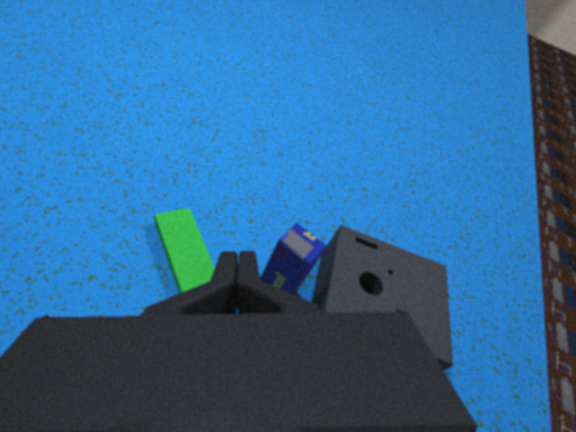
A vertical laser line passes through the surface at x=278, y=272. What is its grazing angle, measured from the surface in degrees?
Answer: 0
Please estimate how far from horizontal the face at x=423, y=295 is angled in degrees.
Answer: 0
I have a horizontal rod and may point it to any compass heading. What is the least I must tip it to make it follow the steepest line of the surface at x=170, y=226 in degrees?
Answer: 0
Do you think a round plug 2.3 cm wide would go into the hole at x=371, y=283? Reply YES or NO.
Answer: NO
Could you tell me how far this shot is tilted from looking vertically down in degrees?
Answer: 43
